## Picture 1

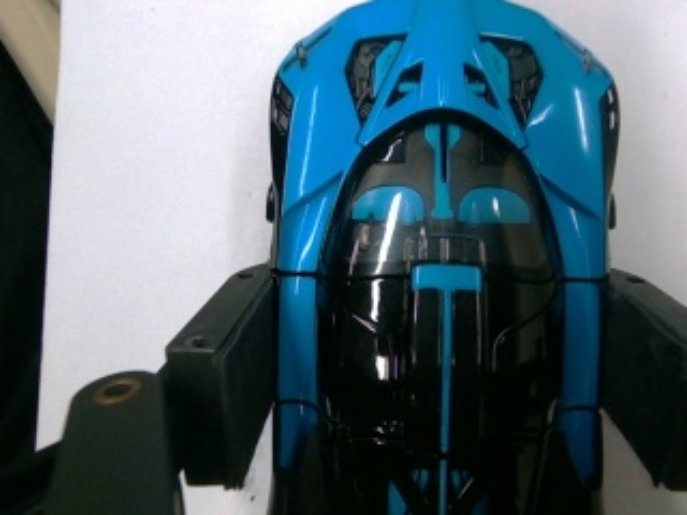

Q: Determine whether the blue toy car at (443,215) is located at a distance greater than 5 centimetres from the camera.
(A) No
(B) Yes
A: B
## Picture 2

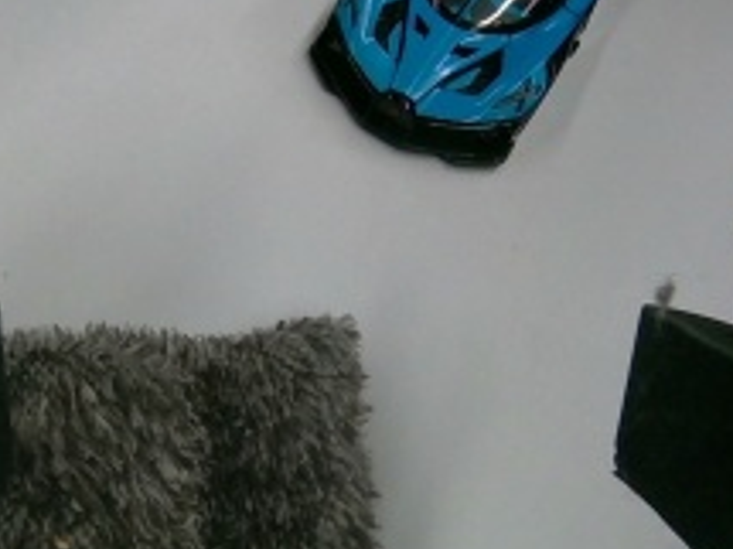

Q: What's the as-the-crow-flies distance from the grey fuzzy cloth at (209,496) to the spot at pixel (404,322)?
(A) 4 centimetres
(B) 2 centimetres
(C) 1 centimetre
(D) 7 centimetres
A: D
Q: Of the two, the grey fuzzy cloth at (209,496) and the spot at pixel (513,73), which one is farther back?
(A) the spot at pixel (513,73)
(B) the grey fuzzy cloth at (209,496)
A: A
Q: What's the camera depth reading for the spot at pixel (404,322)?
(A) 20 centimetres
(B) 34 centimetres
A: A
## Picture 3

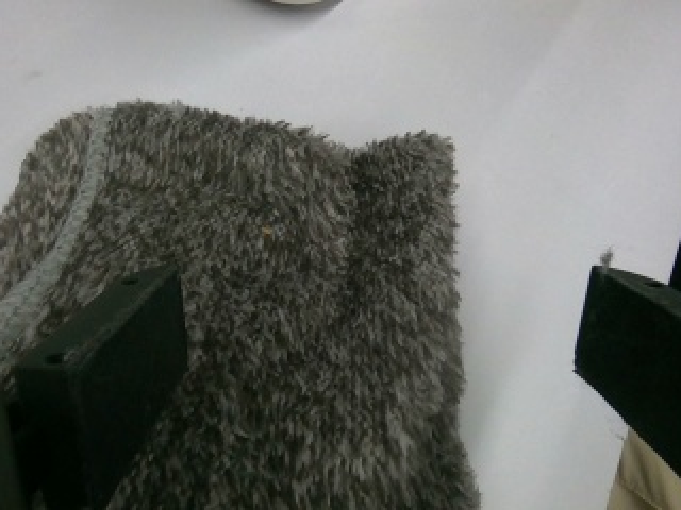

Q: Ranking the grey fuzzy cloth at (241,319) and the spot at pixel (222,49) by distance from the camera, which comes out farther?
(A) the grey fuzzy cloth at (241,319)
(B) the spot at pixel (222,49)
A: B
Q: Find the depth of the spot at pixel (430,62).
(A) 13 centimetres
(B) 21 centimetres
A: B
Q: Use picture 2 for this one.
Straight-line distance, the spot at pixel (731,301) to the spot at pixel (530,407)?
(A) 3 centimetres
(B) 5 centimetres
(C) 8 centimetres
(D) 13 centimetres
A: C
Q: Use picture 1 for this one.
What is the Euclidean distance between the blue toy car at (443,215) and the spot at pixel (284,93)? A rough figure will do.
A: 3 centimetres
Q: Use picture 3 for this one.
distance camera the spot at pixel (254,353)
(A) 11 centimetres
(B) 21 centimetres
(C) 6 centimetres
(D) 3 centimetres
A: A
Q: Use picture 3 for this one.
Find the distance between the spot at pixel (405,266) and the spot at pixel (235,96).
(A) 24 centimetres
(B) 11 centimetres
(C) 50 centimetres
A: B
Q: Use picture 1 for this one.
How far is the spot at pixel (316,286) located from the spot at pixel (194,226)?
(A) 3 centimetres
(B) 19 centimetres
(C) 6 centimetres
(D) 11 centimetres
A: C
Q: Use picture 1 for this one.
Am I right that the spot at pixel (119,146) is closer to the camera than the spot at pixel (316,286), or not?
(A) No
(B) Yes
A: A
